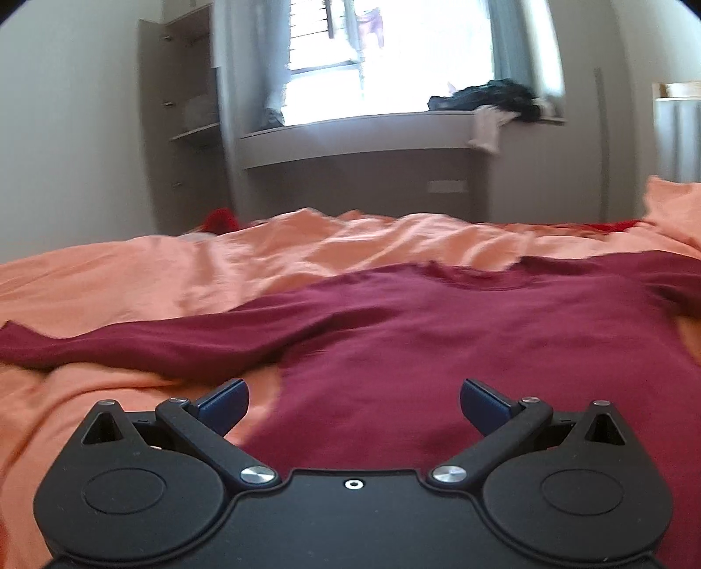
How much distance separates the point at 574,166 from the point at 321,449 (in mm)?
1939

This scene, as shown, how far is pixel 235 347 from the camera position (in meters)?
0.303

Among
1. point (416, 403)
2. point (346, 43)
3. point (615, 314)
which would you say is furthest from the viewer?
point (346, 43)

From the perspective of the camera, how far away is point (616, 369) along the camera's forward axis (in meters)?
0.175

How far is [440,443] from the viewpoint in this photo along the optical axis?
0.161 metres

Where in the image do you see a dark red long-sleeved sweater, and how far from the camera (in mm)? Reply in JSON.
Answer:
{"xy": [460, 342], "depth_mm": 268}

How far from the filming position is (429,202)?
2169 mm

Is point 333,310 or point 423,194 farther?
point 423,194

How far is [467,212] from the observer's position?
2137 mm

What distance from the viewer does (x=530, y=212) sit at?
1.584 meters

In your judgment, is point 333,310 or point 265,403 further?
point 333,310

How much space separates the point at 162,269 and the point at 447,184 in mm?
1954

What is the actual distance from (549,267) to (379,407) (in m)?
0.334

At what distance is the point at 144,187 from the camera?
1.575m

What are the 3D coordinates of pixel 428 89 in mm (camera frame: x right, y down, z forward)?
(526, -1565, 1995)

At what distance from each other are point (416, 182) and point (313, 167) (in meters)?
0.726

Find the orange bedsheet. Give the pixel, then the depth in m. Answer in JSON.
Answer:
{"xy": [132, 280], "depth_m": 0.540}

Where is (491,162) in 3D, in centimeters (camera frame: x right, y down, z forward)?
(70.0, -73.4, 150.0)

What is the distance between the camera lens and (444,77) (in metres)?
1.934

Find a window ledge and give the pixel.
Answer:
(373, 131)
